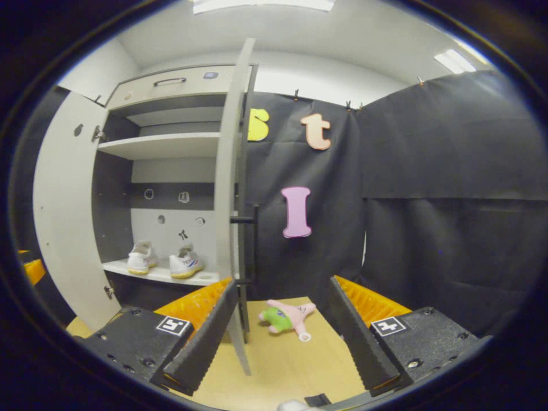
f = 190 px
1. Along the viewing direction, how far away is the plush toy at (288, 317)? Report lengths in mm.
610 millimeters
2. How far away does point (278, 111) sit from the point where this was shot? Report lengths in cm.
101.2 centimeters
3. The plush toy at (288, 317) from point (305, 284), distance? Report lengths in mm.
434 millimeters
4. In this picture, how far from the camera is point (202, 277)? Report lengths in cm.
48.1 centimeters
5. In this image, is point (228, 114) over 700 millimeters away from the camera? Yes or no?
No
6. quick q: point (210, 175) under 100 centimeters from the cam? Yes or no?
Yes
